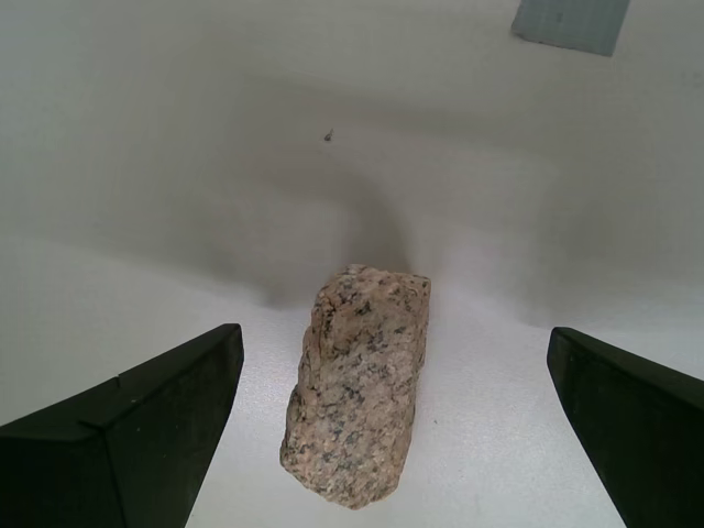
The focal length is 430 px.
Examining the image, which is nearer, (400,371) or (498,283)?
(400,371)

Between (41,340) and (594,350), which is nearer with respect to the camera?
(594,350)

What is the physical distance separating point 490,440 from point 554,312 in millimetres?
43

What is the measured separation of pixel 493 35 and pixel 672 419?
89mm

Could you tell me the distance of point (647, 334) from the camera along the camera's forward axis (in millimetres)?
116

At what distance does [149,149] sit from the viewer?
11.5cm

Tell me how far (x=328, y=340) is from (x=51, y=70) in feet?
0.343

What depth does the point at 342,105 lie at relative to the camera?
109mm

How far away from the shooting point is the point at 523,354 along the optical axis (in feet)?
0.394

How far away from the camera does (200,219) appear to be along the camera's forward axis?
11.8cm

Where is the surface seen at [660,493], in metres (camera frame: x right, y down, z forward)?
(0.051, 0.039, 0.073)

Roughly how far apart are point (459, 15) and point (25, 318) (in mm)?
148

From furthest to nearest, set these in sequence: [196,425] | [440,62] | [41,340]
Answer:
1. [41,340]
2. [440,62]
3. [196,425]

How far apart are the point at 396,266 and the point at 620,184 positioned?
61 mm

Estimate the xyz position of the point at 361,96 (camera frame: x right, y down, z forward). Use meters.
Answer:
(0.000, -0.043, 0.108)

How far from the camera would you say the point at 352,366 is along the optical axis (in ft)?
0.279

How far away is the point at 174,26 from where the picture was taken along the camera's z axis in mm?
107

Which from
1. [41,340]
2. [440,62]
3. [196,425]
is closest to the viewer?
[196,425]

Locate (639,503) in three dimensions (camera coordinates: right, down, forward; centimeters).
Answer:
(5.1, 4.3, 7.8)

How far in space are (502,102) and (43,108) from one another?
0.121 metres

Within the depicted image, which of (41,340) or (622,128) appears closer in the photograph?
(622,128)

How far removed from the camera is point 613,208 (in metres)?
0.110

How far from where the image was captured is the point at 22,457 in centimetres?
4.6
